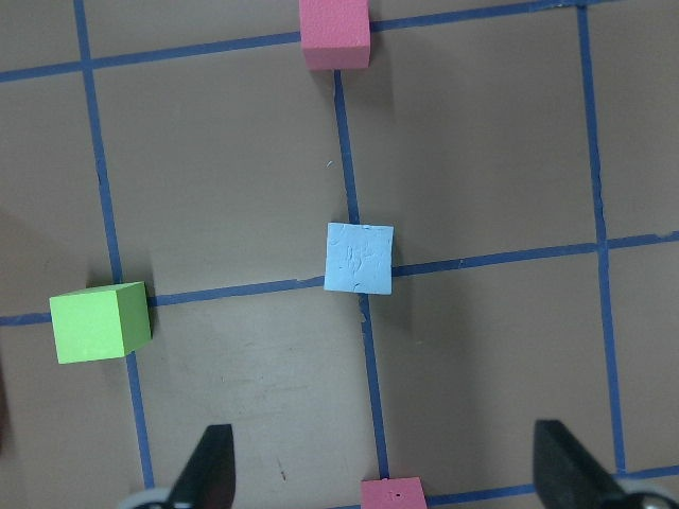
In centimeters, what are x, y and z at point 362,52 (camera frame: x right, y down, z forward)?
(1.8, -18.0, 43.4)

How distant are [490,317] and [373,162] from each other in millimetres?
193

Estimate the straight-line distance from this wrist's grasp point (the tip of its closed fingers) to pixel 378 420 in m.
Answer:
0.36

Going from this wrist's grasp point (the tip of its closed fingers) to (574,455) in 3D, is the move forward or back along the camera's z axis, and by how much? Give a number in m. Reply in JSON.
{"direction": "back", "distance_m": 0.037}

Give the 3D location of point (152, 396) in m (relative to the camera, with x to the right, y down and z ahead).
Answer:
(-0.193, 0.142, 0.500)

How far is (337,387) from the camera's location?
1.633 feet

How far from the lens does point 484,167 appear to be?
48.3cm

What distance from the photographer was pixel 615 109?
18.80 inches

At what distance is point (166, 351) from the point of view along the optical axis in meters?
0.50

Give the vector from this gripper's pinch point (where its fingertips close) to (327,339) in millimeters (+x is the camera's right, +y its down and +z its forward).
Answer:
(-28, 26, 335)

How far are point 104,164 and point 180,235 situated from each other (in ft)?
0.34

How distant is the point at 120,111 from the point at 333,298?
0.28m

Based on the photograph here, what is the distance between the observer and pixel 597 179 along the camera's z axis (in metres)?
0.48

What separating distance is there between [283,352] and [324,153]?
0.20m

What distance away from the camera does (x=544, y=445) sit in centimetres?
13.8

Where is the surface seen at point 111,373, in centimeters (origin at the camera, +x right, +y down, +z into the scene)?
(-23.4, 11.9, 49.9)

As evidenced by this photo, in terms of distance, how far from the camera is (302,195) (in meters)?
0.49

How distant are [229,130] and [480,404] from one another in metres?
0.37

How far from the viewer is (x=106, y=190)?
19.20 inches

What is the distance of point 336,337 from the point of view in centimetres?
49.5

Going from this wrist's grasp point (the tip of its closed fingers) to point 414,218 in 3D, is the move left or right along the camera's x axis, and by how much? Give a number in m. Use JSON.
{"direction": "right", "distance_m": 0.059}
